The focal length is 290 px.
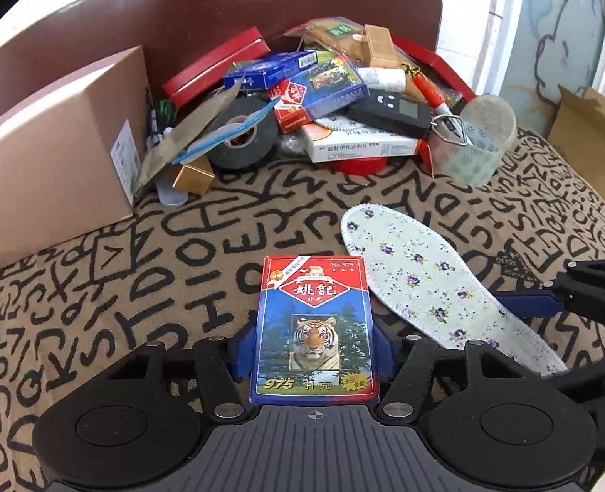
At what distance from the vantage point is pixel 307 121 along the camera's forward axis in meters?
0.253

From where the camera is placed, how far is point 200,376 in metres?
0.075

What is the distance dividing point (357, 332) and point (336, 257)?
4.8cm

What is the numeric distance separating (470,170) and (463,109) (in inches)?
5.41

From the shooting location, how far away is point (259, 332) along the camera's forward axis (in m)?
0.130

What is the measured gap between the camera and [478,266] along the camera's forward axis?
190 mm

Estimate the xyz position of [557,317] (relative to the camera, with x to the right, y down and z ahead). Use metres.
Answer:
(0.196, 0.053, 0.151)

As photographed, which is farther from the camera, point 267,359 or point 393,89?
point 393,89

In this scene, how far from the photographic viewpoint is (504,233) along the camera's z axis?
219 millimetres

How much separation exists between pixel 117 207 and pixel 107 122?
0.233ft

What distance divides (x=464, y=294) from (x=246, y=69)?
289 millimetres

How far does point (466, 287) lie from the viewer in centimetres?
17.2

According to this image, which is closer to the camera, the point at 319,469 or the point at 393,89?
the point at 319,469

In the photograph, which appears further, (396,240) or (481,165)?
(481,165)

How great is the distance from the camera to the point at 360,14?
14.33 inches

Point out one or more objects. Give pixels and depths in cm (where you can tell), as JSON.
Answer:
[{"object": "clear printed tape roll", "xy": [479, 146]}, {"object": "patterned cloth", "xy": [147, 285], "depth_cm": 17.3}, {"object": "open cardboard box", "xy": [63, 142]}, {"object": "brown panel", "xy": [224, 23], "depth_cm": 32.2}, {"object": "insole", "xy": [417, 273], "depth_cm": 18.2}]

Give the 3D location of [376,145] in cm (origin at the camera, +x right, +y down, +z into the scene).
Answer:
(6.8, -9.3, 24.9)

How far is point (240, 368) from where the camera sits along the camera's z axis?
98 mm
